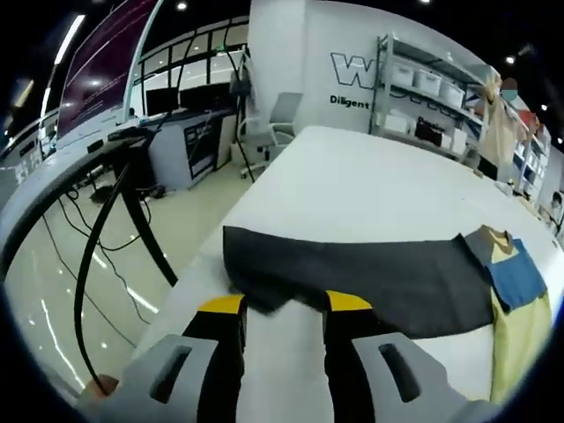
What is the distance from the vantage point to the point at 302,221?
9.02 inches

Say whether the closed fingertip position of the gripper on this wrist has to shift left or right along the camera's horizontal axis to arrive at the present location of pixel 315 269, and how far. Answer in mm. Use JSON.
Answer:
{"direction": "right", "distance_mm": 28}

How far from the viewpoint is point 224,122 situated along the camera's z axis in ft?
6.250

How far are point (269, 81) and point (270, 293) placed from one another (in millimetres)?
2371

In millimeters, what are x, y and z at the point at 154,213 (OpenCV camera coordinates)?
(-1259, 21, 1469)

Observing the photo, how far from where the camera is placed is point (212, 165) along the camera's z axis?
80.41 inches

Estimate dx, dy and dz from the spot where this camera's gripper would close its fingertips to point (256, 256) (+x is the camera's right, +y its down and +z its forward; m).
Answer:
(-0.022, -0.012, 0.029)

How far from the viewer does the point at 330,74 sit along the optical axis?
6.185ft

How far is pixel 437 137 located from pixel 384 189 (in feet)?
6.635

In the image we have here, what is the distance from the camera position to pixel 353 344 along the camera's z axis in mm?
56

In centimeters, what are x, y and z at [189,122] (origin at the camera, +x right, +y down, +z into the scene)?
(-91.1, -83.7, 143.6)

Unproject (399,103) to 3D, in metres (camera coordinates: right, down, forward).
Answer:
(1.507, -1.437, 1.846)

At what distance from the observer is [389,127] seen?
62.55 inches

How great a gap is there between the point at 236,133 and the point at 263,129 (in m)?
0.355

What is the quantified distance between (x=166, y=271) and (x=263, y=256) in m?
0.434

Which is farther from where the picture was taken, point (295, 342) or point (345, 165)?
point (345, 165)

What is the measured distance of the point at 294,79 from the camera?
181.0 cm

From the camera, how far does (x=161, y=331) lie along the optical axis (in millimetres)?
101

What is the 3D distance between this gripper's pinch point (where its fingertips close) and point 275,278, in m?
0.023

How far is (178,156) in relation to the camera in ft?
5.094

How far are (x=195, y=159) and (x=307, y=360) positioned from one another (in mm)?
1976

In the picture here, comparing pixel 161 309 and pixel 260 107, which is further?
pixel 260 107

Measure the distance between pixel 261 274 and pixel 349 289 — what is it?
0.248 feet

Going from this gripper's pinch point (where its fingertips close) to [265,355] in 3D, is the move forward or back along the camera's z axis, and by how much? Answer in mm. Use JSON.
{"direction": "back", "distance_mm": 23}

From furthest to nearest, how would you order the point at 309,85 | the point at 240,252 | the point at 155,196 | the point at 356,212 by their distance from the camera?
the point at 309,85, the point at 155,196, the point at 356,212, the point at 240,252

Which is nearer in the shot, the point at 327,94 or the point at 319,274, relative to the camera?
the point at 319,274

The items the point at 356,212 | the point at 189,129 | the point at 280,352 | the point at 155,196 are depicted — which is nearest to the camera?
the point at 280,352
